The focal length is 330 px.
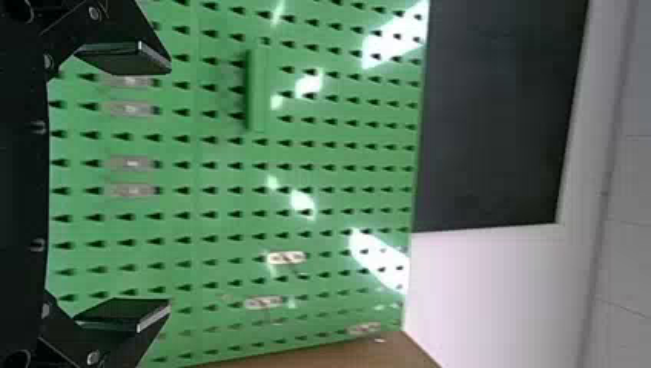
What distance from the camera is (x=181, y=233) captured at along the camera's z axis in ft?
2.137

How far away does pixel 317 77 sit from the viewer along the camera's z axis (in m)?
0.696

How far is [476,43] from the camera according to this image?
89.1cm

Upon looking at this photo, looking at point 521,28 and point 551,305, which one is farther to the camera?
point 551,305

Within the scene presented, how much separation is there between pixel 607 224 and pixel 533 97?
58.8 cm

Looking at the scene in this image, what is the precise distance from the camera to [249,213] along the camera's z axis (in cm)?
68.9

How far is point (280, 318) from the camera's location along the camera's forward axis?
74.2 cm

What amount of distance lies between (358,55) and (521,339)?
3.573 ft

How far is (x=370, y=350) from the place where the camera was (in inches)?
31.12

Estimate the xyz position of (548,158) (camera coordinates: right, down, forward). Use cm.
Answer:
(70.2, -9.1, 104.1)

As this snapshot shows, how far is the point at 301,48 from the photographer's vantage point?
0.678 meters

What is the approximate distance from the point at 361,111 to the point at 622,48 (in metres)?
1.054

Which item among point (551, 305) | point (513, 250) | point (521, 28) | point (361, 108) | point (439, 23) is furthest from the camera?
point (551, 305)

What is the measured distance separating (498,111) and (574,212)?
518 millimetres

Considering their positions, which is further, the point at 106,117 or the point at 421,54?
the point at 421,54

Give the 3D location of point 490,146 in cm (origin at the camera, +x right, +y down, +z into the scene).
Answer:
(47.5, -11.9, 95.8)

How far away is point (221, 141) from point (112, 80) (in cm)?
21.1

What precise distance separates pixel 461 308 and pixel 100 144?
40.82 inches

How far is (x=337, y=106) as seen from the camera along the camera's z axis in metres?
0.719

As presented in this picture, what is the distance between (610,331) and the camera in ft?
3.793

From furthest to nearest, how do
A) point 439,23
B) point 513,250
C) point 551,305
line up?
point 551,305
point 513,250
point 439,23

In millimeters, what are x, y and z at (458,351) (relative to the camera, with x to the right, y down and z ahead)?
(417, 524, 1045)

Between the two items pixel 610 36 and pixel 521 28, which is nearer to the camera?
pixel 521 28
